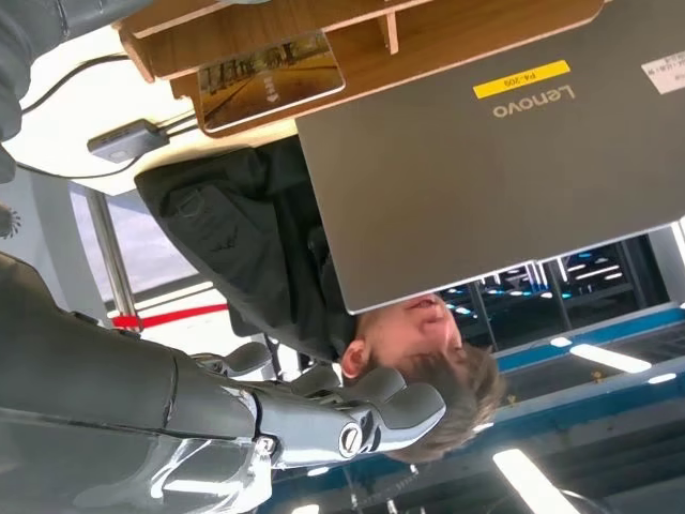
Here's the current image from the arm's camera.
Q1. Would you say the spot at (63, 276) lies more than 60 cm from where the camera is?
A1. yes

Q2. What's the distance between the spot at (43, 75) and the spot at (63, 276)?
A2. 116.2 cm

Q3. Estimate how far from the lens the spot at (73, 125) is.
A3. 42.3 cm

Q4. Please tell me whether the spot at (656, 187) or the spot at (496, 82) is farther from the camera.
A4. the spot at (496, 82)

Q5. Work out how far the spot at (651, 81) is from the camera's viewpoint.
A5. 35.2 cm

